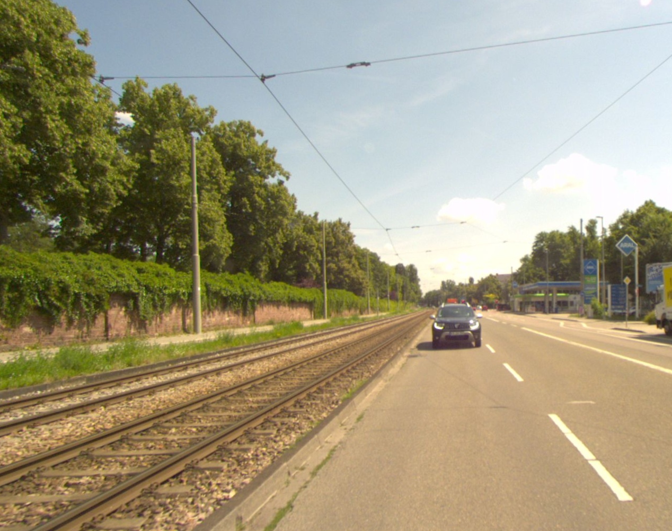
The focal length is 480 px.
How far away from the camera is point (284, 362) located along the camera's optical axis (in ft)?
50.6

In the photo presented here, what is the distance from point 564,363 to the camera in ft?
39.0

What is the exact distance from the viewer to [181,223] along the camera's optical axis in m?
32.9

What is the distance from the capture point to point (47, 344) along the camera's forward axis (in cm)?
1949

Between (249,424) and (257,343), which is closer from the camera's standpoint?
(249,424)

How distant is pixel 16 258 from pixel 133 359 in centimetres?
649

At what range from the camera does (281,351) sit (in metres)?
20.1

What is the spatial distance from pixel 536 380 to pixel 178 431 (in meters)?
6.87

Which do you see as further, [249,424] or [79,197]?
[79,197]

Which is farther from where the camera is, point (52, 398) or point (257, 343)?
point (257, 343)

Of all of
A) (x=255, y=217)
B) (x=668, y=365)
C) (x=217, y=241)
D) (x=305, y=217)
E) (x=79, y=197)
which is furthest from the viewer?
(x=305, y=217)

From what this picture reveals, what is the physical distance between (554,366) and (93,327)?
17.3 metres

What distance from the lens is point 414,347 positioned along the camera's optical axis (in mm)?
19192

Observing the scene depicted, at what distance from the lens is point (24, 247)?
60568mm

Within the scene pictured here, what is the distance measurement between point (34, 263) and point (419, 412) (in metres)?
16.1

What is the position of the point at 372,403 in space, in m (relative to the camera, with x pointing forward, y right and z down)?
(8.53, 0.71, 2.45)

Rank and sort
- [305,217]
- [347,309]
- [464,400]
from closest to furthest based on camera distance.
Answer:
[464,400]
[305,217]
[347,309]

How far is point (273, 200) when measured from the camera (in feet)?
143

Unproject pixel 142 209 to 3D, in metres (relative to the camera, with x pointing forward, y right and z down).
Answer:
(38.92, -12.51, -3.68)

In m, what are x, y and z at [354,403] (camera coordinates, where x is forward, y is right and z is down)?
(8.04, 0.37, 2.28)

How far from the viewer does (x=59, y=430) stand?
8011 millimetres

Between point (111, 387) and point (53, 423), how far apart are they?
3627mm

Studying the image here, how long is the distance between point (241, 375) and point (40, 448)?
20.1ft
